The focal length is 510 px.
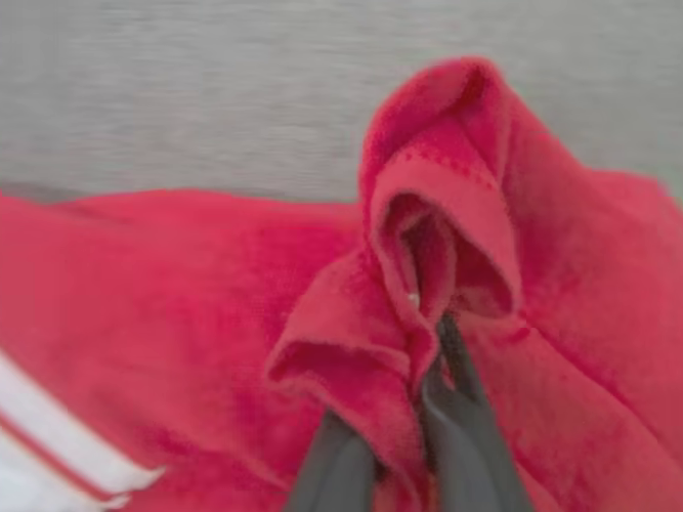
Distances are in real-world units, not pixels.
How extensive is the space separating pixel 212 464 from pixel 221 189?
8.5 centimetres

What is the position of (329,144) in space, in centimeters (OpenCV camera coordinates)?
(-0.4, -3.8, 17.2)

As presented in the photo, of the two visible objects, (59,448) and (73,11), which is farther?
(73,11)

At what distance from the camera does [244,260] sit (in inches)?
6.25

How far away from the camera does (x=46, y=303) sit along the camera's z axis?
163mm

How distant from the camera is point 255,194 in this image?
0.171 metres

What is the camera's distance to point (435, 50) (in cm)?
17.5

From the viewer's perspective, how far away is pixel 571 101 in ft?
0.536

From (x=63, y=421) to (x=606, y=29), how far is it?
212 millimetres

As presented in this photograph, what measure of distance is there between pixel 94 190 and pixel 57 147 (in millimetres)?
25

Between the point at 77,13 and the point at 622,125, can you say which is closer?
the point at 622,125

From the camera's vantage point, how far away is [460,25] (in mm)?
177

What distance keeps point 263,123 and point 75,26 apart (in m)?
0.093

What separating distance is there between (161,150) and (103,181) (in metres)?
0.023

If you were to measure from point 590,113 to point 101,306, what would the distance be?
0.555 feet

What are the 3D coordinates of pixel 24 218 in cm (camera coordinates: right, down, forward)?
(-10.1, -1.2, 17.0)

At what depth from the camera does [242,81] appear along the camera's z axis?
0.184m

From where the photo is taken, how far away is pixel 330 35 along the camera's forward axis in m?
0.184

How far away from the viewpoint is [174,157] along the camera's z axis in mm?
180

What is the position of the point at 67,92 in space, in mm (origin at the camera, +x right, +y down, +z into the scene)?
(-102, -61, 196)

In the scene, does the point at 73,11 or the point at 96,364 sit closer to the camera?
the point at 96,364
